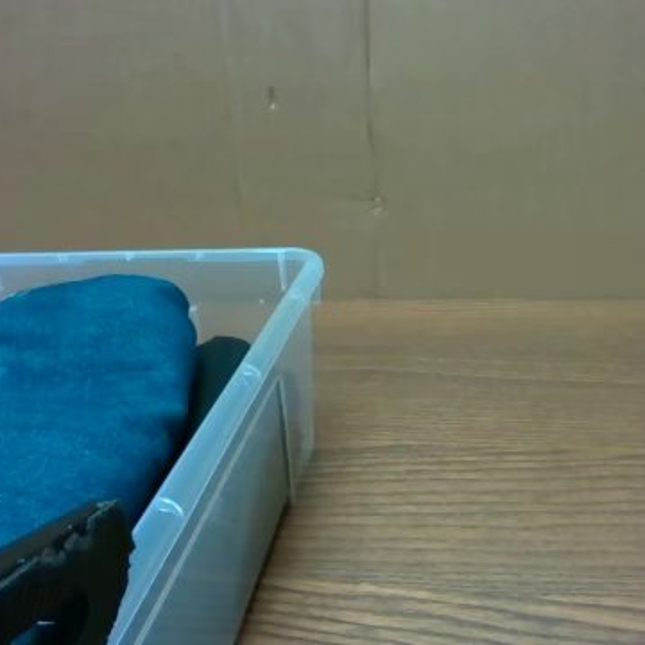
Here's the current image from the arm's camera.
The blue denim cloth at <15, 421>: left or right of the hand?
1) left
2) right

1)

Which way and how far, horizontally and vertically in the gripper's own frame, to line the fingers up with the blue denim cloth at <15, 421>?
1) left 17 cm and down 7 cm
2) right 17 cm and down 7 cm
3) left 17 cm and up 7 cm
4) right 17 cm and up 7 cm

1)

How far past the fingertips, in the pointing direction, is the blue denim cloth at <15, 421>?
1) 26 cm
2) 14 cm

2)

